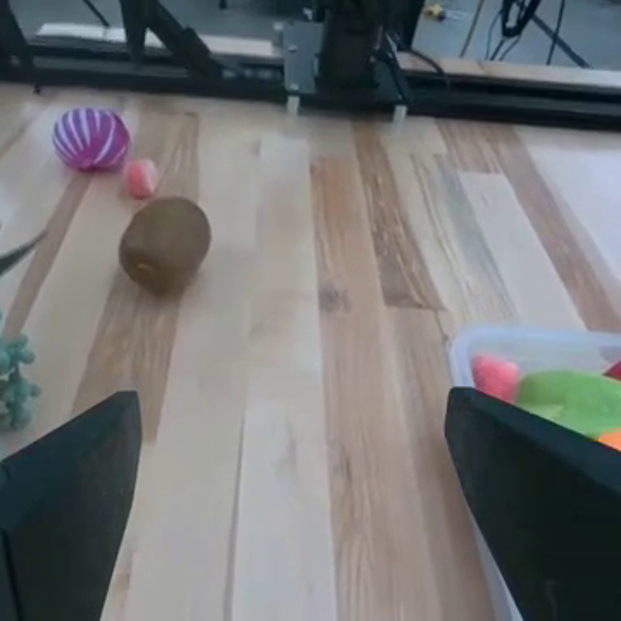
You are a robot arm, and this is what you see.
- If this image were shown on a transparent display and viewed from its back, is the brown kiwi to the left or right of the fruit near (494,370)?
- right
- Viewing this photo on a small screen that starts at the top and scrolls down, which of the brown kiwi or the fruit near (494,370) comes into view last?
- the fruit
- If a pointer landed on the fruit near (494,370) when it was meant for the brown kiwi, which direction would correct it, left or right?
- left
